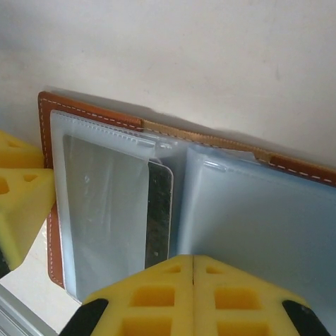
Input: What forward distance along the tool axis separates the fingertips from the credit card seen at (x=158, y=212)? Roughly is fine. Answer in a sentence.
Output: Moving straight along its axis, the tool tip reaches the level of the credit card seen at (x=158, y=212) after 1 centimeter.
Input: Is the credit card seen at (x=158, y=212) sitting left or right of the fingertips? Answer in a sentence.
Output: Measured against the claw, the credit card seen at (x=158, y=212) lies left.
